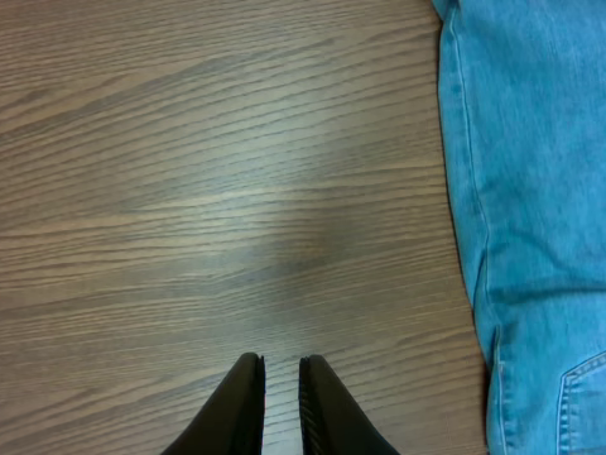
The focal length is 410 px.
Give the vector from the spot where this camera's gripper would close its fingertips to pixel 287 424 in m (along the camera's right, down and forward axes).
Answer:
(-0.010, 0.158, 0.306)

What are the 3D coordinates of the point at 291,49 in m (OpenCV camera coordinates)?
(-0.011, -0.157, 0.362)

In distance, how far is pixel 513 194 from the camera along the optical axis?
0.362 meters

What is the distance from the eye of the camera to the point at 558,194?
35.8 centimetres

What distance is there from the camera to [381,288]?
0.391 m

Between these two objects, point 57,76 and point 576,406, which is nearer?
point 57,76

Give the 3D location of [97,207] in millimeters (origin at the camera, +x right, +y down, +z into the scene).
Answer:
(-189, -18, 366)

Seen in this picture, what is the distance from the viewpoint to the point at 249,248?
0.379m

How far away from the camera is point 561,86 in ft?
1.100

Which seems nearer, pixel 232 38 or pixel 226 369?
pixel 232 38

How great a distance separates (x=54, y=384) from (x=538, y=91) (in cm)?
50.8

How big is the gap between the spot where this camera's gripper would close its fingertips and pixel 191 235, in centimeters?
29.8

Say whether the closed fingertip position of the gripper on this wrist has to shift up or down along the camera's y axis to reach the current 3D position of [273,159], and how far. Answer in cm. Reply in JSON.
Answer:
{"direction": "up", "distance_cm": 9.6}

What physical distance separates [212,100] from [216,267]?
5.98 inches

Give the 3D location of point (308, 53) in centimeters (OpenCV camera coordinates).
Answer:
(0.5, -15.4, 36.3)

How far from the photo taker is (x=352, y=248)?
0.385 meters

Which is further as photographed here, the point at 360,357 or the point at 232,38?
the point at 360,357

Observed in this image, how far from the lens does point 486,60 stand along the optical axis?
344mm

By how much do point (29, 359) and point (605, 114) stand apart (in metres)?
0.551

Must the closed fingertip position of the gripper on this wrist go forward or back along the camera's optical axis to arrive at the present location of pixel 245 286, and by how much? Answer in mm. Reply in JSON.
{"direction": "forward", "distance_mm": 288}

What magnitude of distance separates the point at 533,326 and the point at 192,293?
304mm

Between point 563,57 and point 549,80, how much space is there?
18 millimetres

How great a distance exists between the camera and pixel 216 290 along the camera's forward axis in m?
0.382

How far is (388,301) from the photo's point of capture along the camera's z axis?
39.3 centimetres

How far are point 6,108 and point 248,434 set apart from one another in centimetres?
40.7
